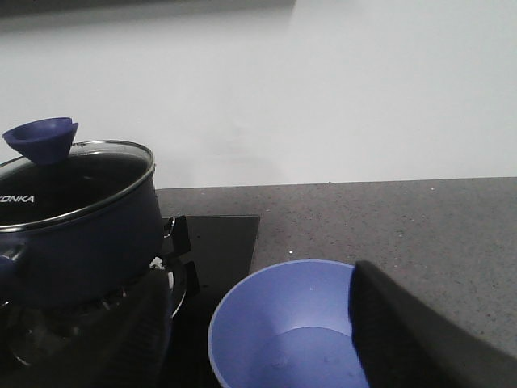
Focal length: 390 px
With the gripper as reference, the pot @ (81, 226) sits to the left.
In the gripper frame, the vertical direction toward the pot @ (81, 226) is down.
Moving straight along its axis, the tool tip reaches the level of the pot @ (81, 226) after 7.0 in.
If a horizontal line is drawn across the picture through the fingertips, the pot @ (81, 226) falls above it.
